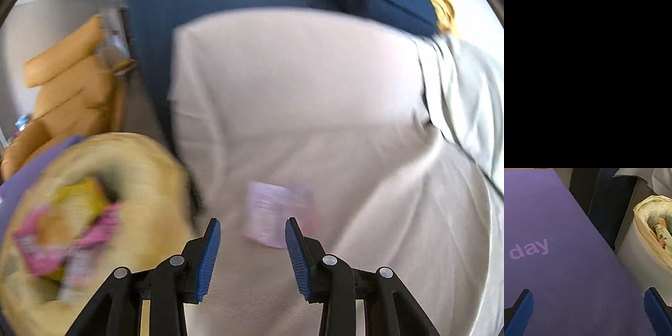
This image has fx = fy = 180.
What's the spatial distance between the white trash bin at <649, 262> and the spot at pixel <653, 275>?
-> 2.3 centimetres.
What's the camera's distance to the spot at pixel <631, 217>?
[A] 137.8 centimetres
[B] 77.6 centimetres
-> B
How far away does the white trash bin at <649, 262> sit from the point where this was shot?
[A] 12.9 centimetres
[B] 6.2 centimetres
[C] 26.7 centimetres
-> C
